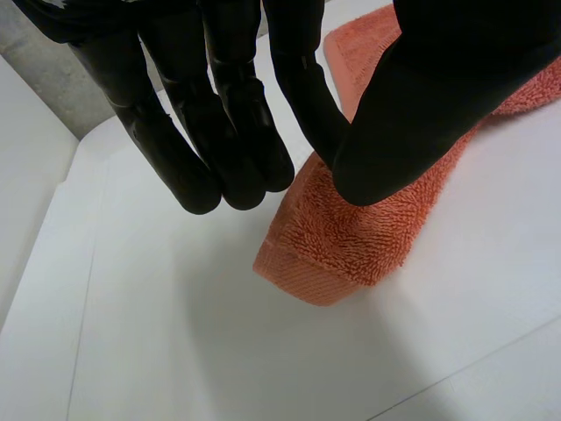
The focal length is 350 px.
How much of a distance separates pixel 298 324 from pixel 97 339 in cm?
12.5

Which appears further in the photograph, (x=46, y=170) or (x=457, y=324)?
(x=46, y=170)

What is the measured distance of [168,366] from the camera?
0.554ft

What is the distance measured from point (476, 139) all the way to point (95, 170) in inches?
15.03

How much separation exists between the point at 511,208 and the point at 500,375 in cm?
8.0

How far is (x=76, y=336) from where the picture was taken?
0.21 m

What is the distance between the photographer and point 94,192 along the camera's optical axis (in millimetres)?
350

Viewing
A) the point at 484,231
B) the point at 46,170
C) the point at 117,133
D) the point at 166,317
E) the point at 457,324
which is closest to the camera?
the point at 457,324

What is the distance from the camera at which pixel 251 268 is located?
194mm

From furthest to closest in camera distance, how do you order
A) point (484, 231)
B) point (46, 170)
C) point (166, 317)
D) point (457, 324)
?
point (46, 170)
point (166, 317)
point (484, 231)
point (457, 324)

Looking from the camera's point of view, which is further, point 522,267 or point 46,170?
point 46,170

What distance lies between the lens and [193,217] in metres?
0.25

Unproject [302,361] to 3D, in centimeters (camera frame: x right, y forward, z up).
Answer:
(0.9, 14.5, -6.3)

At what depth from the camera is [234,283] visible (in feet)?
0.63

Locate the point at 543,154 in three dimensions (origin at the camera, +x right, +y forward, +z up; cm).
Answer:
(13.4, 17.5, 3.0)

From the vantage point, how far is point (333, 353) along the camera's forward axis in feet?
0.47

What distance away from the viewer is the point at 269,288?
0.18m

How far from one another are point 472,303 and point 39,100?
1.880 ft

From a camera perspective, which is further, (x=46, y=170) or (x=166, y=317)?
(x=46, y=170)

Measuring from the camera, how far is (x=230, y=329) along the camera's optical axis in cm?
17.1

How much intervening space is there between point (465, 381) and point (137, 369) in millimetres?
150

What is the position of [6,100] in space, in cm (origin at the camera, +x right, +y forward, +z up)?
(-32.6, 40.4, 13.4)

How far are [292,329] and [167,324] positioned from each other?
0.07 meters
